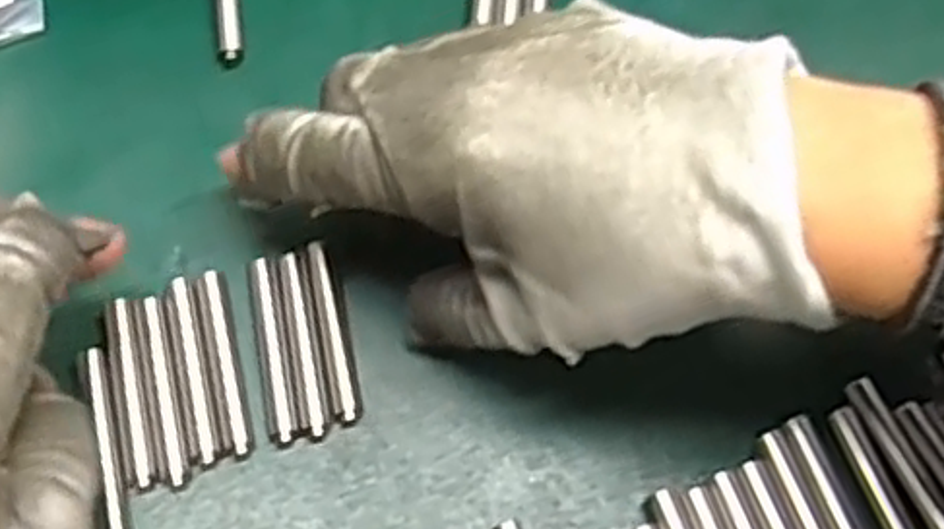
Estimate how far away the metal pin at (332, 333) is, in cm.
30.2
